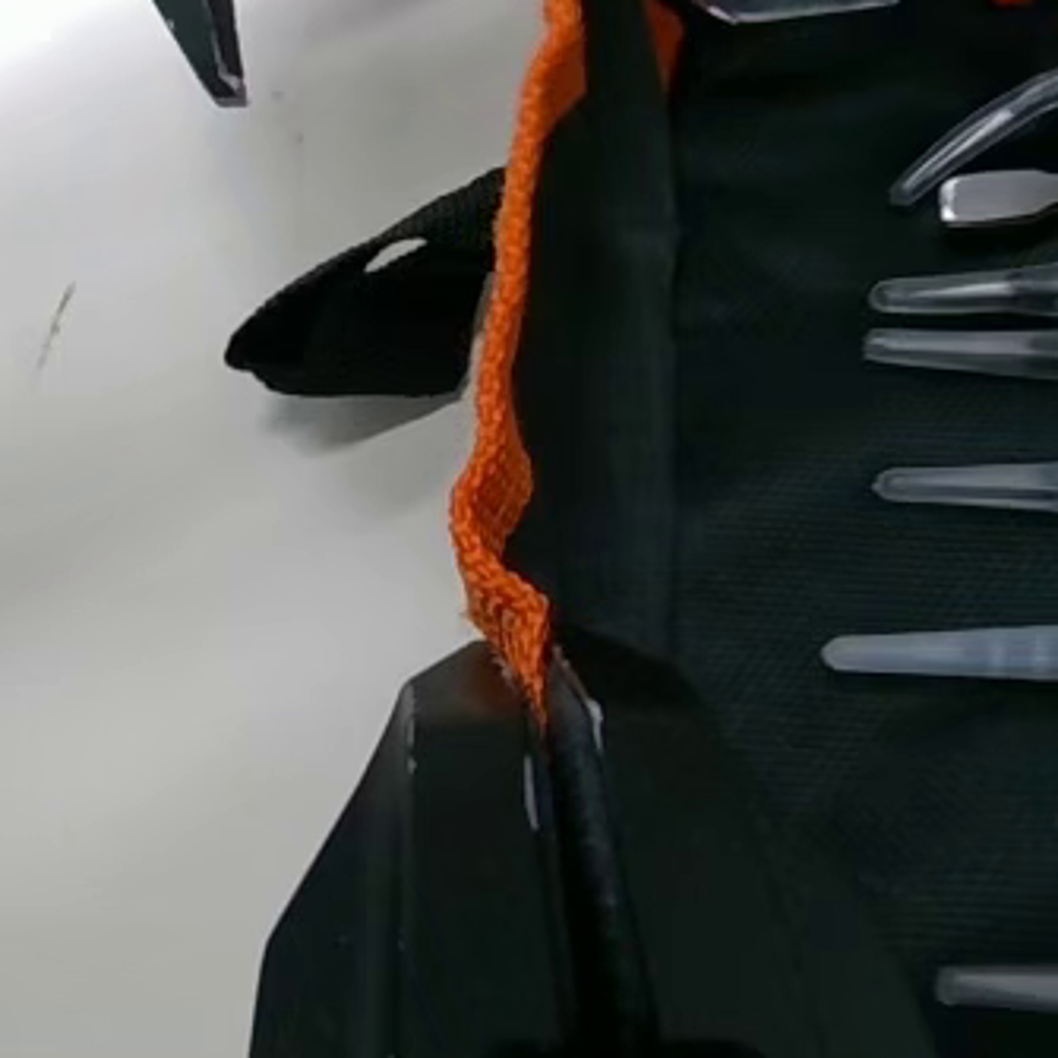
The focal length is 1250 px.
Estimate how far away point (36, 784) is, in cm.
15.2
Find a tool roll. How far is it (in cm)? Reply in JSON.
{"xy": [667, 500], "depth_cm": 14.1}
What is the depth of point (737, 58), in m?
0.166
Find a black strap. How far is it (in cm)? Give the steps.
Pixel: (352, 330)
Endpoints: (354, 249), (435, 392)
Apparent size = √((435 − 354)² + (392 − 249)²) = 164 px
Physical size ≈ 2.1 cm
Distance from the camera = focal length × physical size / apparent size = 1250 × 2.1 / 164 = 16.0 cm
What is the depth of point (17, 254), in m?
0.191
